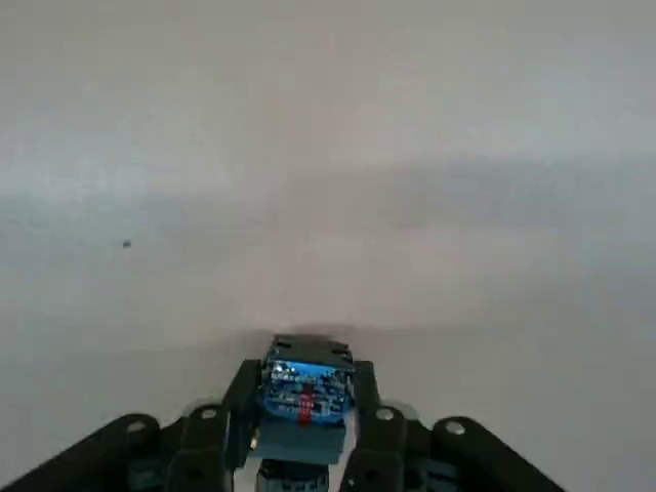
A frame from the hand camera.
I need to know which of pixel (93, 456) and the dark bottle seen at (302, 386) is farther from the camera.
the dark bottle seen at (302, 386)

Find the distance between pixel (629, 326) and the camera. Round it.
7 inches

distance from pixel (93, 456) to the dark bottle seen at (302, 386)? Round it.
3 inches

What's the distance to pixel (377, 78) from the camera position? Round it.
7 inches

